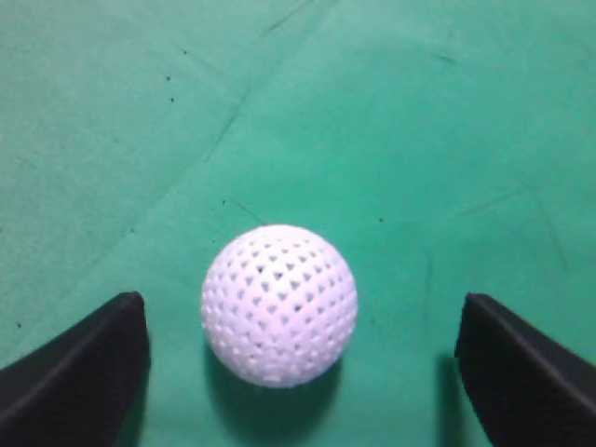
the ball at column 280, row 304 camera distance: 10 centimeters
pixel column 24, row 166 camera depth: 14 centimeters
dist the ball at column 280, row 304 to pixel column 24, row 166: 9 centimeters
